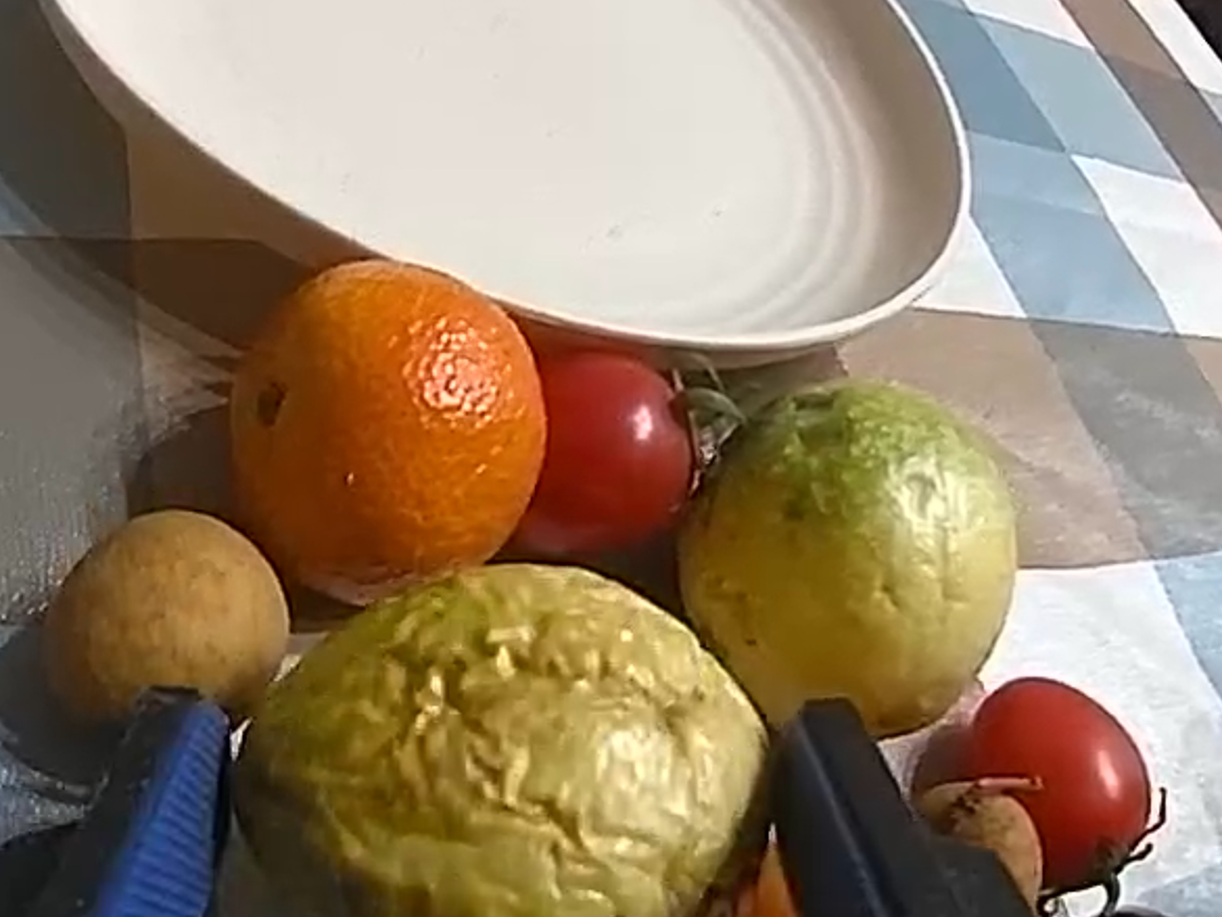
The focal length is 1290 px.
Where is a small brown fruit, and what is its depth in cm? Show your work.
Position in the image: (170, 623)
Edge pixels: (43, 626), (286, 601)
Size in pixels = sqrt((286 - 43)^2 + (626 - 601)^2) = 244 px
True size ≈ 2.7 cm
Distance = focal length * true size / size in pixels = 1290 * 2.7 / 244 = 14.3 cm
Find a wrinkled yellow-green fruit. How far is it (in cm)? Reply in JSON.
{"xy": [510, 788], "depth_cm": 10.2}
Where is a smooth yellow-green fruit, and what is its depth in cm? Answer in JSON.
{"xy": [849, 550], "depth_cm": 15.4}
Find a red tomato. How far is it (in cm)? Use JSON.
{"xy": [606, 448], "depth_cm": 16.7}
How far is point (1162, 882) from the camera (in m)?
0.19
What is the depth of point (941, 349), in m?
0.26
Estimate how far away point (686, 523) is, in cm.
17.3
